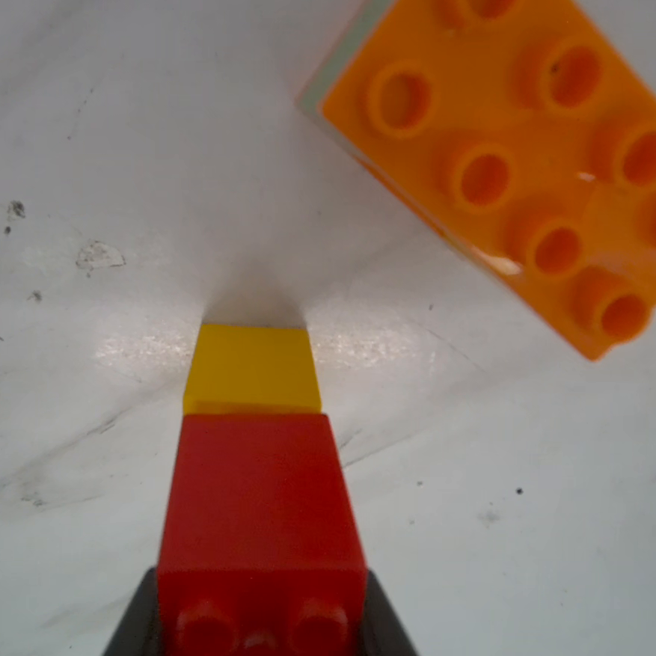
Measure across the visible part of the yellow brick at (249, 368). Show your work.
Real size ≈ 3.1 cm
Edges: (190, 369), (314, 368)
Apparent size = sqrt((314 - 190)^2 + (369 - 368)^2) = 124 px
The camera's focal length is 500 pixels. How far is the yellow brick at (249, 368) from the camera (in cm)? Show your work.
Depth = focal length * real size / apparent size = 500 * 3.1 / 124 = 12.5 cm
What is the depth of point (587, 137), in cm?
7.2
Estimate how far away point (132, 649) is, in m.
0.07
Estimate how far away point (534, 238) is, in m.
0.07
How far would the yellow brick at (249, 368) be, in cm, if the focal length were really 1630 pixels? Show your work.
Depth = focal length * real size / apparent size = 1630 * 3.1 / 124 = 40.8 cm
